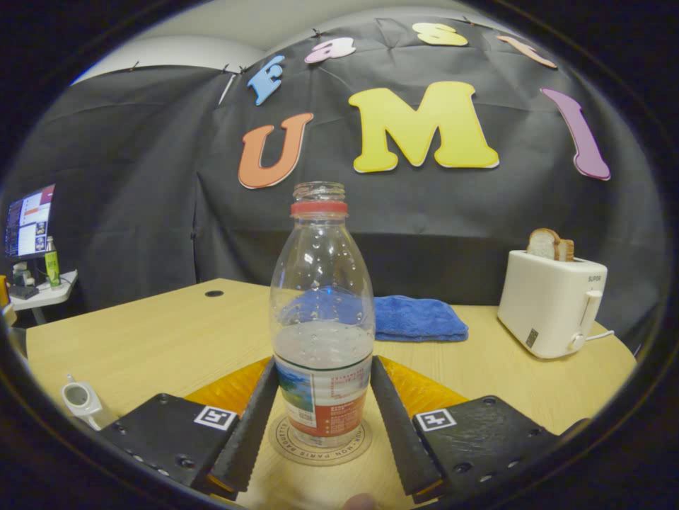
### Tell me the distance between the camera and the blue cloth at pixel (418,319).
About 380 millimetres

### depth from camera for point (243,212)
About 689 millimetres

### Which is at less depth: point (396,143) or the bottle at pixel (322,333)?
The bottle at pixel (322,333)

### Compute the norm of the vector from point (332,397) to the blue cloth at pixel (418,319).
About 321 millimetres

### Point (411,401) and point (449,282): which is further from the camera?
Point (449,282)

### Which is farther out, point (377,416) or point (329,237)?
Point (377,416)

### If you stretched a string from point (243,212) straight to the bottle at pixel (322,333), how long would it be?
About 695 millimetres

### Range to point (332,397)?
About 100 millimetres

